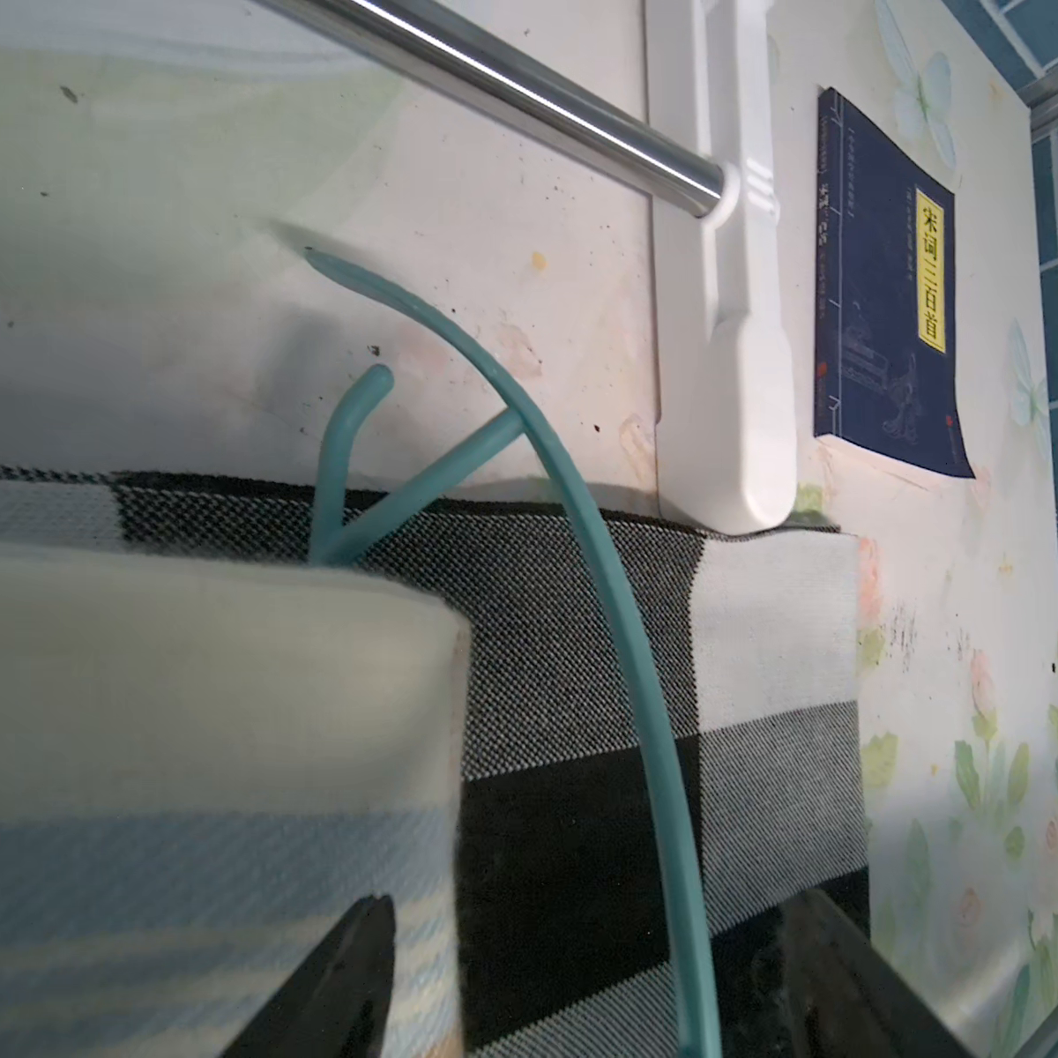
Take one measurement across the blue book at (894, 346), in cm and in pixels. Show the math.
Real size: about 18.6 cm
Endpoints: (894, 144), (894, 458)
Apparent size = 458 - 144 = 314 px
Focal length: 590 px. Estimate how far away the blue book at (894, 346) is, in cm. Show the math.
Depth = focal length * real size / apparent size = 590 * 18.6 / 314 = 34.9 cm
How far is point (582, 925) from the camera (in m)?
0.196
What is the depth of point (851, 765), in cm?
29.8
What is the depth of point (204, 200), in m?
0.151
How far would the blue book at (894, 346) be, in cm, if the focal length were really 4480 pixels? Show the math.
Depth = focal length * real size / apparent size = 4480 * 18.6 / 314 = 265.4 cm
